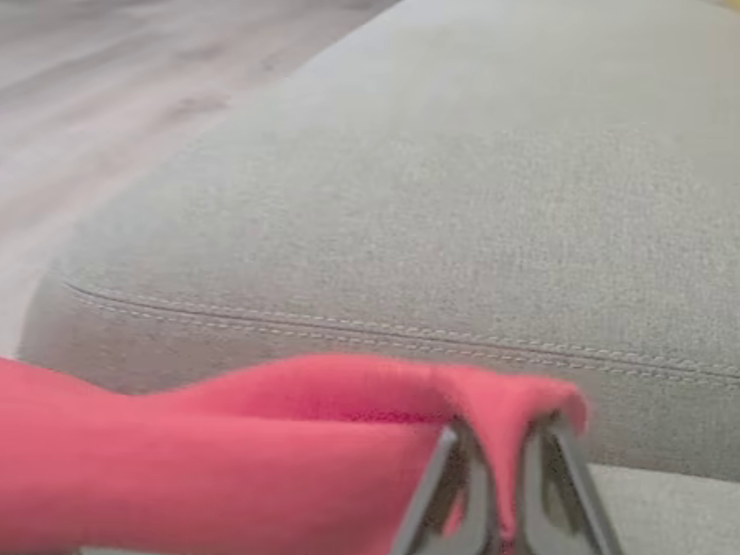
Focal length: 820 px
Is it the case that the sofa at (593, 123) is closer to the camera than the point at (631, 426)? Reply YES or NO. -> NO
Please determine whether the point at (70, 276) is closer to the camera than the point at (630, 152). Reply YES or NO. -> YES
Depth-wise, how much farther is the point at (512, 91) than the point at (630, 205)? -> 18.2 cm
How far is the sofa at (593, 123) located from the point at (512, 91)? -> 8.6 cm
